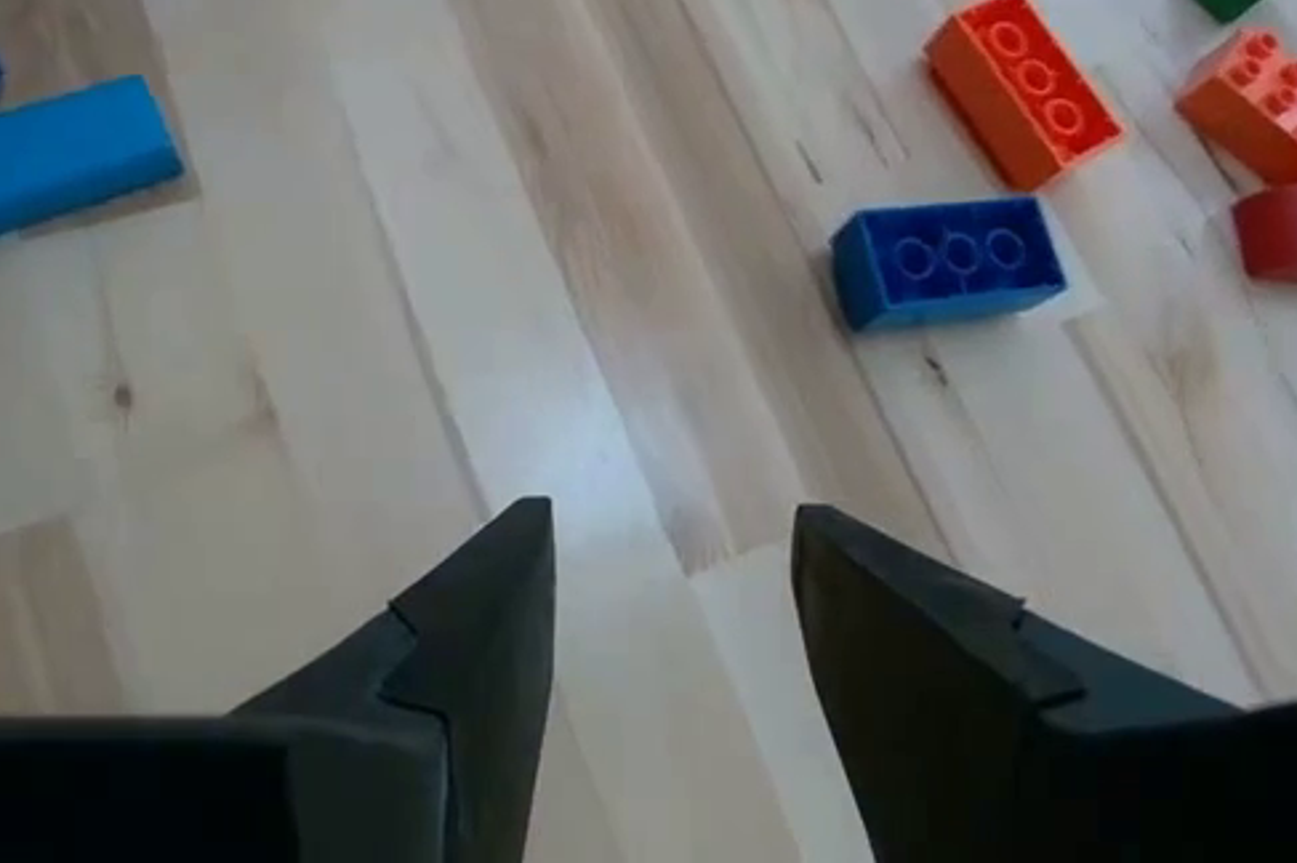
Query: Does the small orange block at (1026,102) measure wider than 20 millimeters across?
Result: Yep
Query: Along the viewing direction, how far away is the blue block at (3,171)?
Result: Approximately 21.5 centimeters.
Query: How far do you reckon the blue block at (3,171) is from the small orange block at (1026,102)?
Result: Roughly 30.3 centimeters.
